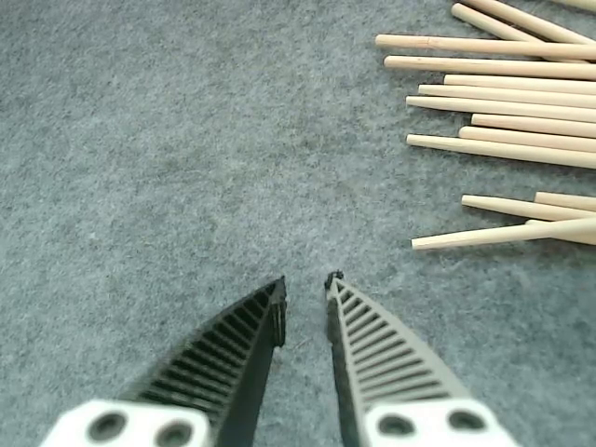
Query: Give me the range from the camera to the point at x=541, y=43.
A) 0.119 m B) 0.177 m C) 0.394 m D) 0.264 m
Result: B
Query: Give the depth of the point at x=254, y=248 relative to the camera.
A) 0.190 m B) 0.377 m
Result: A
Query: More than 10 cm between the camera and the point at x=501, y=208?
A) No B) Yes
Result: B
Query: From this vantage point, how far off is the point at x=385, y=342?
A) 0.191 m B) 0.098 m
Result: B
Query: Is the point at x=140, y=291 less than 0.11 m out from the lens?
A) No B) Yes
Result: A
